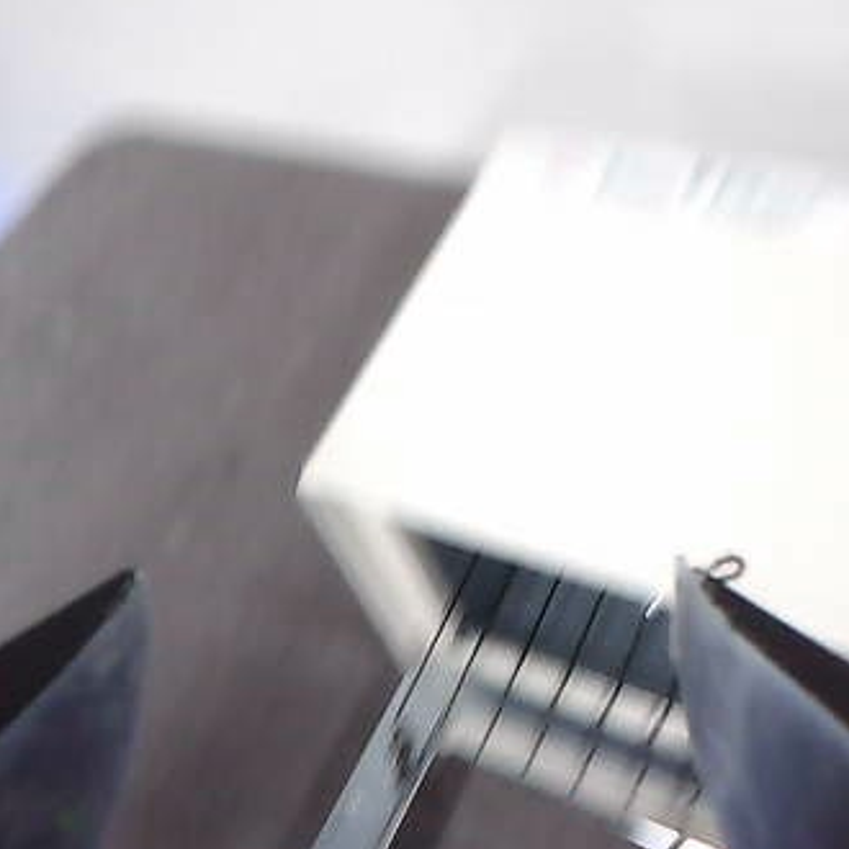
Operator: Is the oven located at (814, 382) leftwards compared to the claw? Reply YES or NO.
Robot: NO.
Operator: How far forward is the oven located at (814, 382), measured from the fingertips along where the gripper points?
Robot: 0.297 m.
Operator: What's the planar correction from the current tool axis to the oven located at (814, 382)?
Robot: 0.151 m right / 0.091 m down.
